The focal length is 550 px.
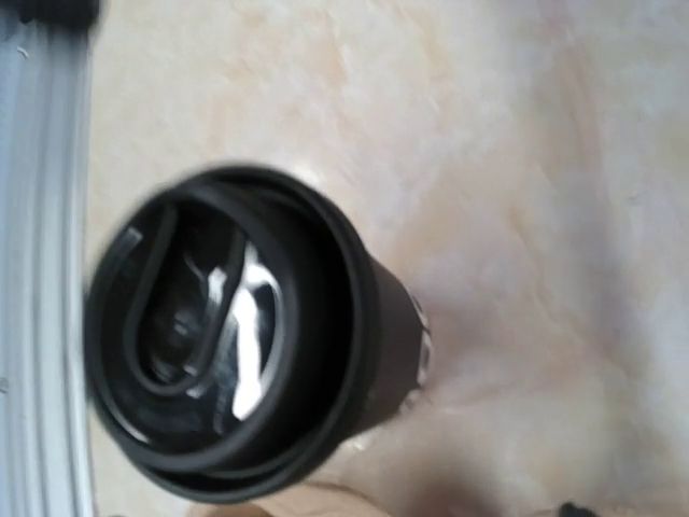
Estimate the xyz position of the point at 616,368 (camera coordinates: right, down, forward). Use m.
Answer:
(0.104, 0.041, 0.191)

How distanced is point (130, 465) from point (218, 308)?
203mm

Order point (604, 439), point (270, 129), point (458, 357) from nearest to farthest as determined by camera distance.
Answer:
point (604, 439) < point (458, 357) < point (270, 129)

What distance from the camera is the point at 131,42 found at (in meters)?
0.355

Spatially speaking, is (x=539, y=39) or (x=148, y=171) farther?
(x=148, y=171)

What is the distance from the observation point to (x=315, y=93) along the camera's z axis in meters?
0.276

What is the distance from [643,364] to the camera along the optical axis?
187 mm

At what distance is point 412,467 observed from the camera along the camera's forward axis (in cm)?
21.5

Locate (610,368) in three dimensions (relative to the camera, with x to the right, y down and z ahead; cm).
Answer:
(10.2, 4.1, 19.2)

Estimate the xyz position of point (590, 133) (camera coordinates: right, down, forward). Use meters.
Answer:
(0.104, -0.052, 0.213)

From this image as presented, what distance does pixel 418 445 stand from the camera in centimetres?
21.7

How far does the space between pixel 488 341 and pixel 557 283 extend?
0.117ft

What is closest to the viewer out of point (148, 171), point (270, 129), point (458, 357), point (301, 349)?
point (301, 349)

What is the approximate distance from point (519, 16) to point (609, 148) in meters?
0.078

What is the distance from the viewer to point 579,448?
0.625ft

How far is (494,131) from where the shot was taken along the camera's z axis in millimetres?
231

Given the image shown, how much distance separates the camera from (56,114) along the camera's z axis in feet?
1.228

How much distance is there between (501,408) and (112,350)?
14.6 cm

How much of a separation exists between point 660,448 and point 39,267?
1.200ft

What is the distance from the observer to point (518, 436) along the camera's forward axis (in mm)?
201

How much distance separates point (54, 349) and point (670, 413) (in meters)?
0.332

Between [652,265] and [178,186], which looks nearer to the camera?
[178,186]

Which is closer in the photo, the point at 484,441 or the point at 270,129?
the point at 484,441
